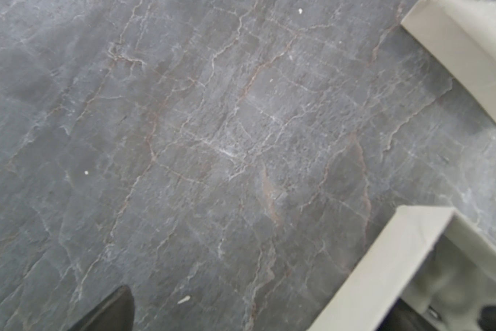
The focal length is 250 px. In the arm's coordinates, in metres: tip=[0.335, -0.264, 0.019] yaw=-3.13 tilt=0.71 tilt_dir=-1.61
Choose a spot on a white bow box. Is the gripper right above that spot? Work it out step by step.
White bow box: pixel (477, 29)
Going straight down, the gripper lands at: (252, 283)
Gap right in the image: about 0.105 m
Gap up in the image: about 0.108 m
Image right, in the arm's axes = (cos(yaw), sin(yaw)) = (cos(-3.13), sin(-3.13)) = (-1.000, -0.012)
Image up, in the arm's axes = (-sin(yaw), cos(yaw)) = (0.012, -1.000)
Move = gap right * image right + gap up * image up = 0.105 * (-1.000, -0.012) + 0.108 * (0.012, -1.000) = (-0.104, -0.109) m
Goal = tip + move = (0.335, -0.264) + (-0.104, -0.109) = (0.231, -0.373) m
Distance to move = sqrt((-0.104)^2 + (-0.109)^2) = 0.151 m
Lined up (within 0.02 m)? 0.151 >= 0.02, so no
